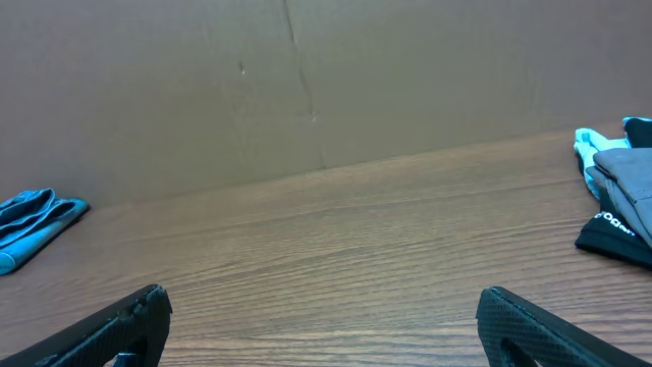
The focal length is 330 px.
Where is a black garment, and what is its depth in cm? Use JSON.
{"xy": [607, 239], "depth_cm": 29.9}
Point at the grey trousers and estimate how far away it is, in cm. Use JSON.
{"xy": [621, 172], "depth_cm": 32.7}
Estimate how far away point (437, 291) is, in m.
0.320
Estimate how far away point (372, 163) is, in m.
0.616
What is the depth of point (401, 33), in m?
0.522
